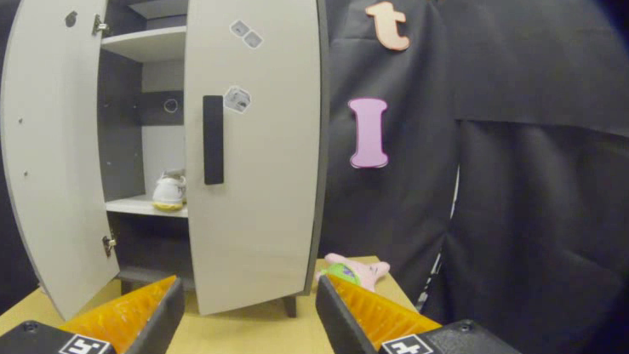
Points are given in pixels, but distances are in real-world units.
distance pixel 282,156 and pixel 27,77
0.490 m

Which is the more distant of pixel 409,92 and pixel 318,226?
pixel 409,92

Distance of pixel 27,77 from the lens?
0.219 m

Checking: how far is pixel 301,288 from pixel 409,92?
0.949 m

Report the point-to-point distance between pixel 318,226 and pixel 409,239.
0.815 m

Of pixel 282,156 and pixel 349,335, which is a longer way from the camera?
pixel 282,156

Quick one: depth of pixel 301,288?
0.598 m

